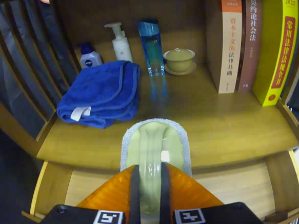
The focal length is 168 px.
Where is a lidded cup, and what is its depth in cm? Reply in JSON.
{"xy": [179, 60], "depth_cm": 41.2}
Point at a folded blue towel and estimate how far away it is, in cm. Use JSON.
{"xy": [102, 94], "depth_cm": 34.6}
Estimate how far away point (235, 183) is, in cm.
30.2
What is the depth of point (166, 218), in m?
0.062
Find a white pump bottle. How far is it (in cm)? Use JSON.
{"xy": [121, 43], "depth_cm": 44.3}
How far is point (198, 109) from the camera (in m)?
0.350
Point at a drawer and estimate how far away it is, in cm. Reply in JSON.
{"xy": [240, 186], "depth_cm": 29.2}
